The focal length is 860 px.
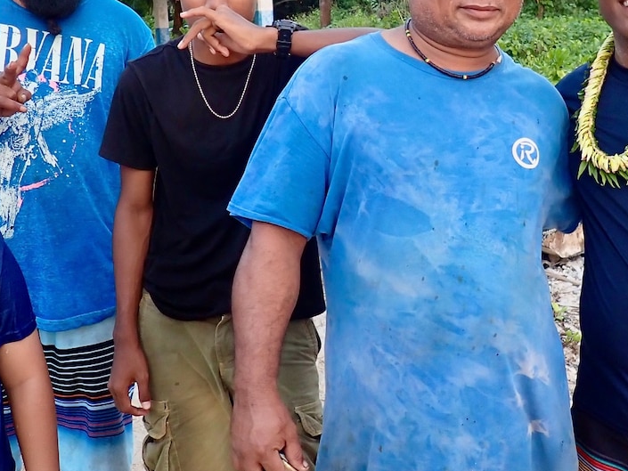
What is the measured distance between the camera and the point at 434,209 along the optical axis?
1.86 metres

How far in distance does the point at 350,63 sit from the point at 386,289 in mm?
512

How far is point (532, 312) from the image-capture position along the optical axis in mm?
1920

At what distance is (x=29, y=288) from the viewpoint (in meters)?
2.69

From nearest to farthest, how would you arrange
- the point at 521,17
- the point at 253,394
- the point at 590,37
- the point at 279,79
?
the point at 253,394 → the point at 279,79 → the point at 590,37 → the point at 521,17

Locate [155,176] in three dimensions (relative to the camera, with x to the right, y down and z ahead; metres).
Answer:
(-0.43, -0.17, 2.42)

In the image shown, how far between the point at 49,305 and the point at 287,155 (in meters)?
1.12

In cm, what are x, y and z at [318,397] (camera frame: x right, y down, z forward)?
(2, 46, 256)

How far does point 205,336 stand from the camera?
2.45 meters

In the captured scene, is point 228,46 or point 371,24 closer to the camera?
point 228,46

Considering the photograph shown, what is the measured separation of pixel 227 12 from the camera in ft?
7.36

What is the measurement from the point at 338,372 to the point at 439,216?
43cm

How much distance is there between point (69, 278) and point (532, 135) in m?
1.47

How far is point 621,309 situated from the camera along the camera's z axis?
1.94 meters

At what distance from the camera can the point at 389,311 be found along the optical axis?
6.23ft

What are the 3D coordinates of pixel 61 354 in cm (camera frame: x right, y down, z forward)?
(-76, 35, 275)

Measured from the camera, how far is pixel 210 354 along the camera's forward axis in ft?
8.05

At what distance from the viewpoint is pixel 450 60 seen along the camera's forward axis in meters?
1.93

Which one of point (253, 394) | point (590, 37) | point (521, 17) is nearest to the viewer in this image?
point (253, 394)

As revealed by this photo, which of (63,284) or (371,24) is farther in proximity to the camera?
(371,24)

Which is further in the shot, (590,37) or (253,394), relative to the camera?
(590,37)

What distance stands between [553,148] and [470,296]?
0.41 meters

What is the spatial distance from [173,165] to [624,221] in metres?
1.17
